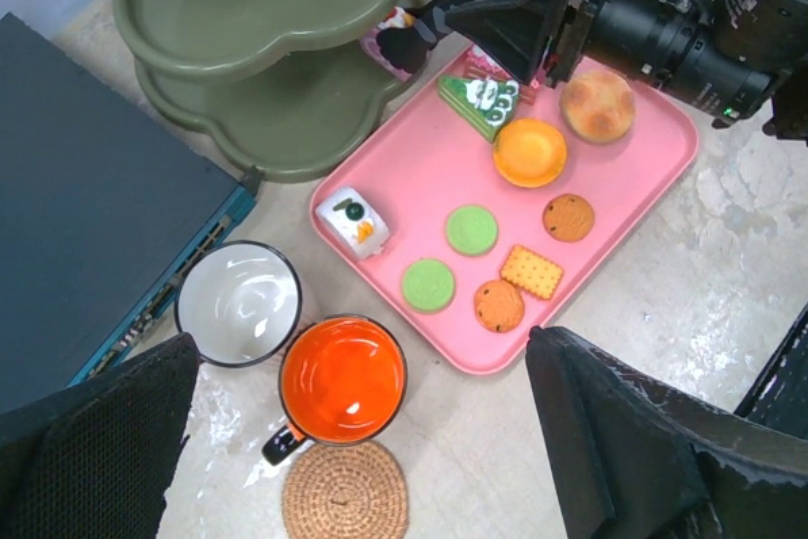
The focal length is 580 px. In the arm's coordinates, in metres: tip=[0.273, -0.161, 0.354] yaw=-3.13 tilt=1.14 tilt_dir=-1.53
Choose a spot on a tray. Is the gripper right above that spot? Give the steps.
Tray: pixel (420, 169)
Going straight down, the gripper lands at: (406, 393)
Error right in the image ≈ 0.008 m
Error up in the image ≈ 0.198 m
Image right, in the arm's axes = (cos(yaw), sin(yaw)) = (cos(-3.13), sin(-3.13)) = (-1.000, -0.012)
Image up, in the arm's axes = (-sin(yaw), cos(yaw)) = (0.012, -1.000)
Move = error right * image right + error up * image up = 0.008 * (-1.000, -0.012) + 0.198 * (0.012, -1.000) = (-0.006, -0.198) m
Goal = tip + move = (0.273, -0.161) + (-0.006, -0.198) = (0.267, -0.359) m
Length of the move = sqrt((-0.006)^2 + (-0.198)^2) = 0.198 m
Lined up (within 0.02 m)? 0.198 >= 0.02, so no
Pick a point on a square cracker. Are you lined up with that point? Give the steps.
Square cracker: pixel (531, 271)
Going straight down, the gripper lands at: (406, 393)
Error right in the image ≈ 0.101 m
Error up in the image ≈ 0.103 m
Image right, in the arm's axes = (cos(yaw), sin(yaw)) = (cos(-3.13), sin(-3.13)) = (-1.000, -0.012)
Image up, in the arm's axes = (-sin(yaw), cos(yaw)) = (0.012, -1.000)
Move = error right * image right + error up * image up = 0.101 * (-1.000, -0.012) + 0.103 * (0.012, -1.000) = (-0.100, -0.104) m
Goal = tip + move = (0.273, -0.161) + (-0.100, -0.104) = (0.173, -0.265) m
Length of the move = sqrt((-0.100)^2 + (-0.104)^2) = 0.144 m
Lined up (within 0.02 m)? 0.144 >= 0.02, so no
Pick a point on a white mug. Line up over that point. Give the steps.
White mug: pixel (244, 304)
Going straight down, the gripper lands at: (406, 393)
Error right in the image ≈ -0.115 m
Error up in the image ≈ 0.060 m
Image right, in the arm's axes = (cos(yaw), sin(yaw)) = (cos(-3.13), sin(-3.13)) = (-1.000, -0.012)
Image up, in the arm's axes = (-sin(yaw), cos(yaw)) = (0.012, -1.000)
Move = error right * image right + error up * image up = -0.115 * (-1.000, -0.012) + 0.060 * (0.012, -1.000) = (0.116, -0.059) m
Goal = tip + move = (0.273, -0.161) + (0.116, -0.059) = (0.389, -0.220) m
Length of the move = sqrt(0.116^2 + (-0.059)^2) = 0.130 m
Lined up before the move (within 0.02 m)? 0.130 >= 0.02, so no
